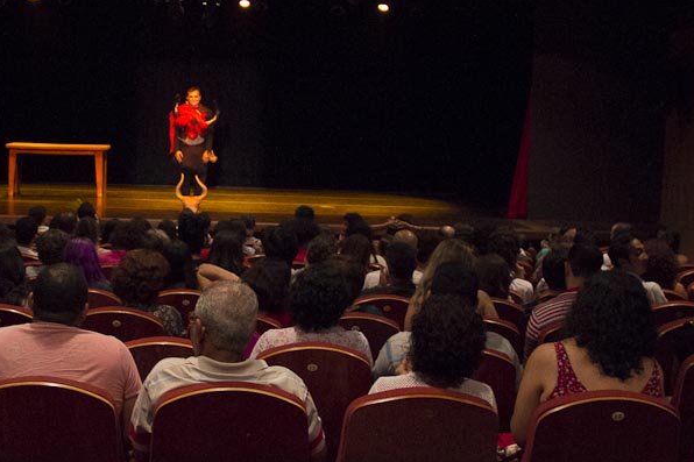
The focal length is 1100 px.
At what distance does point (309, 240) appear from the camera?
7.49 meters

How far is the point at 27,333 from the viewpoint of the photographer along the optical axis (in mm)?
3664

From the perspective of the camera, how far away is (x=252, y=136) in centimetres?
1956

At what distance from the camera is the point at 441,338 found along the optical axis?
3.28 m

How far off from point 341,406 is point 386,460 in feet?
2.77

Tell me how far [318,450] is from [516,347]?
2.47 metres

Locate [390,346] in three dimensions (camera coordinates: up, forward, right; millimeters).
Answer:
(-409, 3956, 151)

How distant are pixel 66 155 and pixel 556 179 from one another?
897 centimetres

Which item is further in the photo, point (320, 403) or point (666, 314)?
point (666, 314)

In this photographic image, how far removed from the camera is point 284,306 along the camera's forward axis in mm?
5061

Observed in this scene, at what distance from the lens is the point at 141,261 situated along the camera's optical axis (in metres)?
5.03

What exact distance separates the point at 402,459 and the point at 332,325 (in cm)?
123

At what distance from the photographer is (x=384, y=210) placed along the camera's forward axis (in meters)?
16.6

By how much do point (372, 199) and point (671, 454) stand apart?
1547 cm

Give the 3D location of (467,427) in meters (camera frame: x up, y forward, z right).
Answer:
(-0.52, 2.95, 0.31)

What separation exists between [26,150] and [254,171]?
569cm

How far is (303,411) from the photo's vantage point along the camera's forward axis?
281 centimetres

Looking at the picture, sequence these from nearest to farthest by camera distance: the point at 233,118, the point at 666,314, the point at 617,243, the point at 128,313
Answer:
the point at 128,313, the point at 666,314, the point at 617,243, the point at 233,118

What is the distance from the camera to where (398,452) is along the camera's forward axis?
2955mm

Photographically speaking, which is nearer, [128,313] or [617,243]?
[128,313]

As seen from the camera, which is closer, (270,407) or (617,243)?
(270,407)

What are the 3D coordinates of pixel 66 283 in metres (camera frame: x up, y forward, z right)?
(-0.18, 3.67, -0.95)

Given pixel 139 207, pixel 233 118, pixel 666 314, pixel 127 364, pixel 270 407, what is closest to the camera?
pixel 270 407
